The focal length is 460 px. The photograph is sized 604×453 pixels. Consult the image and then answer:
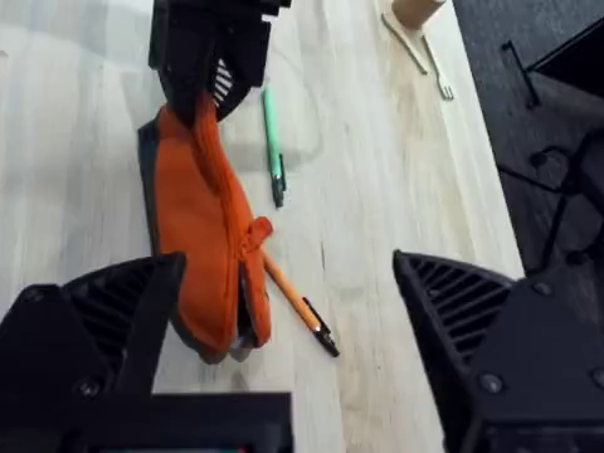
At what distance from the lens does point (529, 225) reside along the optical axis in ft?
6.82

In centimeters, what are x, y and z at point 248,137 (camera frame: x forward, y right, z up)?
(49.6, -5.8, 9.6)

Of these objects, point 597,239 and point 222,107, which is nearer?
point 222,107

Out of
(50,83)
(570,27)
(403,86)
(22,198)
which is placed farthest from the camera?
(570,27)

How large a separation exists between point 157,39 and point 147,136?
0.10 metres

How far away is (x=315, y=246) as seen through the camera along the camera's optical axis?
0.49 meters

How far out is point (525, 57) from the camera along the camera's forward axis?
2.67 m

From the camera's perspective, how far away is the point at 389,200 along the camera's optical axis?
56.2 centimetres

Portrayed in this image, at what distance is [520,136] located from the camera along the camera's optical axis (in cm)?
236.7

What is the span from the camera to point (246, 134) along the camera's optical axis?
0.50 m

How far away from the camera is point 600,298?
221.3 centimetres

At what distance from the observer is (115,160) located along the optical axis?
16.45 inches

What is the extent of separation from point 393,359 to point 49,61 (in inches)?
17.64

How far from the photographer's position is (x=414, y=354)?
0.50m

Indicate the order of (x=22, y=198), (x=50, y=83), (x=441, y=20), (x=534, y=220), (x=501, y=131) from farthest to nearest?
1. (x=501, y=131)
2. (x=534, y=220)
3. (x=441, y=20)
4. (x=50, y=83)
5. (x=22, y=198)

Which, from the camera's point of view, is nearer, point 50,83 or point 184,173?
point 184,173

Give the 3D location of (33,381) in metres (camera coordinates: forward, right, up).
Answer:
(0.108, -0.064, -0.037)

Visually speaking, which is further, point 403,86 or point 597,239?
point 597,239

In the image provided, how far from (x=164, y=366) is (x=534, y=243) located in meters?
2.02

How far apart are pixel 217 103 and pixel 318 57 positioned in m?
0.25

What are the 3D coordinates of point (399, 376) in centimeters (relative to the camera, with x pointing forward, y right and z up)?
(48.4, 10.1, -15.6)

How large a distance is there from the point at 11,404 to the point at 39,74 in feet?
1.30
